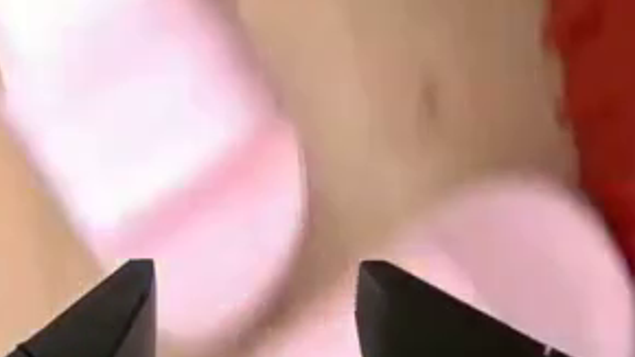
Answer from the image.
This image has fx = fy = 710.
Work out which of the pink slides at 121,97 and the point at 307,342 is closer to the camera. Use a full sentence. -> Of the pink slides at 121,97 and the point at 307,342, the lower depth value goes to the pink slides at 121,97.
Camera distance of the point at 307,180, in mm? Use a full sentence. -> The range from the camera to the point at 307,180 is 302 millimetres.
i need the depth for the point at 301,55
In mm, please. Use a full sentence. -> The point at 301,55 lies at roughly 309 millimetres from the camera.
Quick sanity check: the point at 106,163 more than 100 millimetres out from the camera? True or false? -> true
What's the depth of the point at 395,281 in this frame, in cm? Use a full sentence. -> From the viewpoint of this photo, the point at 395,281 is 9.9 centimetres away.
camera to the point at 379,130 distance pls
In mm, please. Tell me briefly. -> The point at 379,130 sits 306 millimetres from the camera.
